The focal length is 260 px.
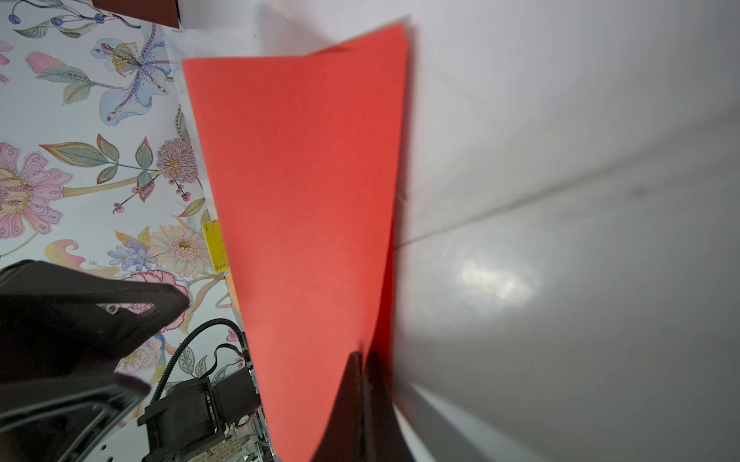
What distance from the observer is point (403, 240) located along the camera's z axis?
0.066 meters

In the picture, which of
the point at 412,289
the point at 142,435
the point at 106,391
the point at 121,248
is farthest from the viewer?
the point at 121,248

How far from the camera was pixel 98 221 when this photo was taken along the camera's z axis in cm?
51.2

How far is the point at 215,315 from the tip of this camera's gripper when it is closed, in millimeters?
724

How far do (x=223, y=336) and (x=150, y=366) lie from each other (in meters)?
0.157

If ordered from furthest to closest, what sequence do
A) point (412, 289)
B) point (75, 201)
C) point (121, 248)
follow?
point (121, 248) → point (75, 201) → point (412, 289)

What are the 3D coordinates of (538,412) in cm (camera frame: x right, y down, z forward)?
(3.3, 3.3, 4.7)

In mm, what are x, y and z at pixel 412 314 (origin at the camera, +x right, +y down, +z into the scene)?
(14, 25, 71)

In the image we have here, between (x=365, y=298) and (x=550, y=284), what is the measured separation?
50 mm

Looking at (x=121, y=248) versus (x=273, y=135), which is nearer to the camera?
(x=273, y=135)

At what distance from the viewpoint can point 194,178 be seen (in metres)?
0.590

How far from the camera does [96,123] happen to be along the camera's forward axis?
48.3 cm

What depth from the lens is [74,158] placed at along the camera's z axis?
475 millimetres

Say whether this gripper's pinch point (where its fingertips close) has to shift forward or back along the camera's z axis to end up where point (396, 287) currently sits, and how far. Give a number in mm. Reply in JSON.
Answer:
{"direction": "back", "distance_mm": 21}

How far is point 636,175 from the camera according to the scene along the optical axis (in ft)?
0.098

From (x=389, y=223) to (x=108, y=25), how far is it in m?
0.698

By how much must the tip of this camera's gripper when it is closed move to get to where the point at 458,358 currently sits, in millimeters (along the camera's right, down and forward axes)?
(24, -20, -34)

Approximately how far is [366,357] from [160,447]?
0.421 meters

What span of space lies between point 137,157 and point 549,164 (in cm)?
69.7

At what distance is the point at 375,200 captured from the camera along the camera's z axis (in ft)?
0.216

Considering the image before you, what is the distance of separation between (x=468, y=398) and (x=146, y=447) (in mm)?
470

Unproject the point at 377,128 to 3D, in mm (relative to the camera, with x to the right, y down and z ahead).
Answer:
(4, -19, 58)

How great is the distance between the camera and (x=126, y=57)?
0.489 meters

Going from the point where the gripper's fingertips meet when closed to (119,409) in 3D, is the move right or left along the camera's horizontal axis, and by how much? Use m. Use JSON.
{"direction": "left", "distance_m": 0.095}

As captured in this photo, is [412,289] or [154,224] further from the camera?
[154,224]

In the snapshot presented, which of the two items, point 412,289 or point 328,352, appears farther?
point 328,352

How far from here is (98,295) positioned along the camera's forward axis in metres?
0.120
